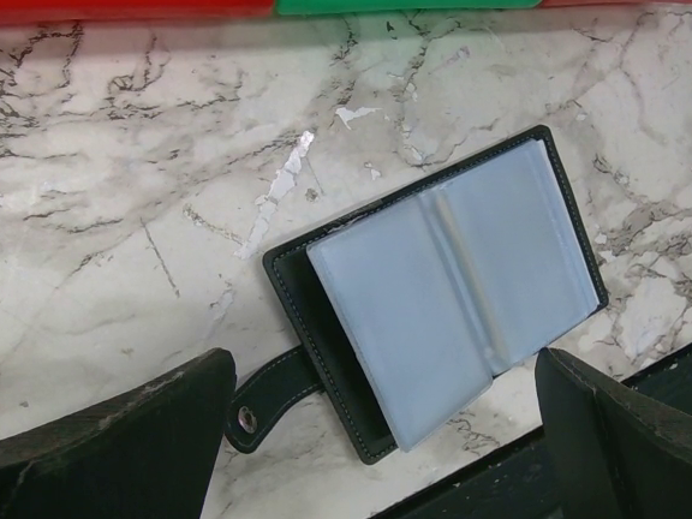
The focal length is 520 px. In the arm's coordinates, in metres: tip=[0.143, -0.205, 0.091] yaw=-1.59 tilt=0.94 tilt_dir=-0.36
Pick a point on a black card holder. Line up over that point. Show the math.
Black card holder: at (316, 367)
Spot straight below the gripper: (319, 339)
Offset right in the picture: about -0.001 m
Offset up in the picture: about -0.011 m
Picture right, in the arm's axes = (cos(yaw), sin(yaw)) = (cos(-1.59), sin(-1.59)) = (-0.019, -1.000)
Picture up, in the arm's axes = (-sin(yaw), cos(yaw)) = (1.000, -0.019)
Move = offset right * picture right + offset up * picture up = -0.001 * (-0.019, -1.000) + (-0.011) * (1.000, -0.019) = (-0.011, 0.001) m
Target = tip + move = (0.143, -0.205) + (-0.011, 0.001) = (0.132, -0.204) m
Length of the move = sqrt((-0.011)^2 + 0.001^2) = 0.011 m
Lined up before the move (within 0.02 m)? 0.011 < 0.02, so yes
